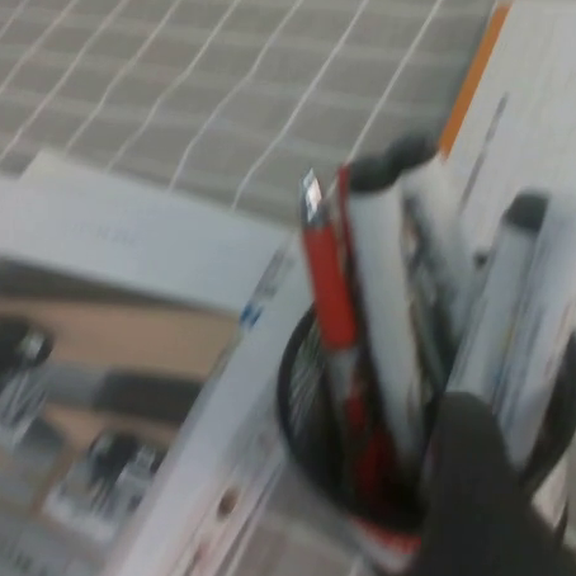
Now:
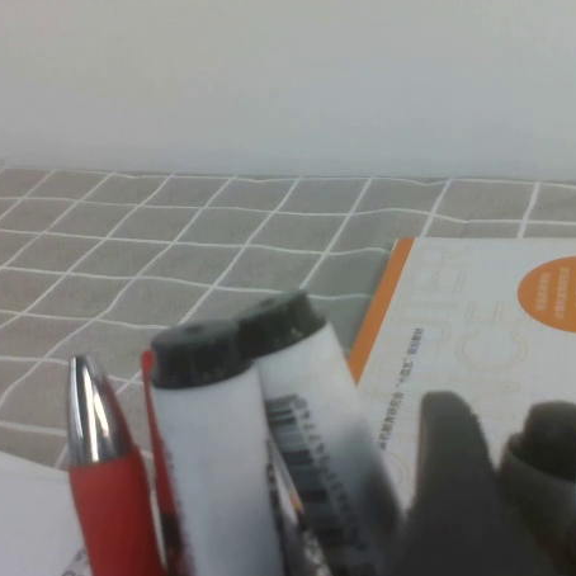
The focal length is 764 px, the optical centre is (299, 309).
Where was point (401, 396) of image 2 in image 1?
[486, 153]
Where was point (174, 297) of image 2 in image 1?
[305, 60]
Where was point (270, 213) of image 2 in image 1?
out of view
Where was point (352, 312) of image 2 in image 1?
[452, 75]
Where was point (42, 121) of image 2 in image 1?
out of view
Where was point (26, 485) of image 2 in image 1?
[227, 221]
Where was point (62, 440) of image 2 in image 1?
[238, 185]
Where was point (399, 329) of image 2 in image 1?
[489, 94]
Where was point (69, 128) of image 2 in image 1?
out of view
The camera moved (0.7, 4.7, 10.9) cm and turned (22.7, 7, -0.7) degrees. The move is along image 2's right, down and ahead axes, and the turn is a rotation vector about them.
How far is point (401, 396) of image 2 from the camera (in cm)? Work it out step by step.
In image 1: (486, 153)
Lens distortion: small
Without the rotation = (486, 153) rotated by (-22.7, -7, 0.7) degrees = (388, 462)
Disparity in y = 462 - 396 = 66 px
Pixels from centre = 462 - 309 = 153 px
Depth = (focal length · move down - pixels from centre · move ahead) / disparity = (764 · 4.7 - 153 · 10.9) / 66 = (3590.8 - 1667.7) / 66 = 1923.1 / 66 = 29.1 cm
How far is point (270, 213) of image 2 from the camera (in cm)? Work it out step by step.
In image 1: out of view, so can't triangulate
Estimated depth ≈ 44.6 cm
